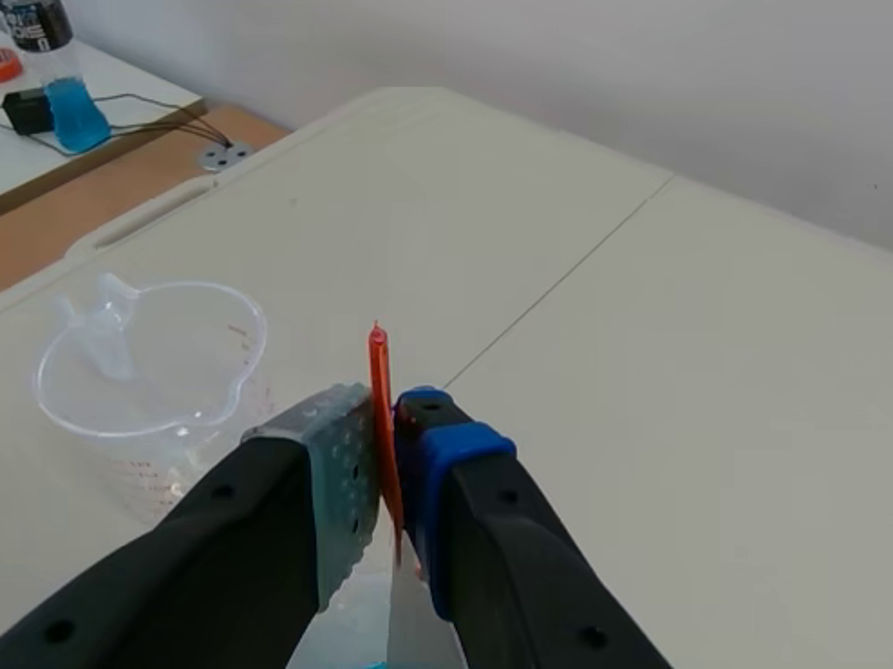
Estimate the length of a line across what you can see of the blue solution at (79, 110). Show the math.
True size ≈ 5.9 cm
Edges: (54, 123), (94, 103)
Size in the image = √((94 - 54)² + (123 - 103)²) = 45 px
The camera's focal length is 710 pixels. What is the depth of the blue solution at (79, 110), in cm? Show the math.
Distance from the camera = focal length · true size / size in the image = 710 · 5.9 / 45 = 93.1 cm
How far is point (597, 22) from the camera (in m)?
0.635
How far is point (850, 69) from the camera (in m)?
0.535
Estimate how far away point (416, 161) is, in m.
0.548
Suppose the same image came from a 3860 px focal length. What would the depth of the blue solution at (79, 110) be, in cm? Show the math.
Distance from the camera = focal length · true size / size in the image = 3860 · 5.9 / 45 = 506.1 cm
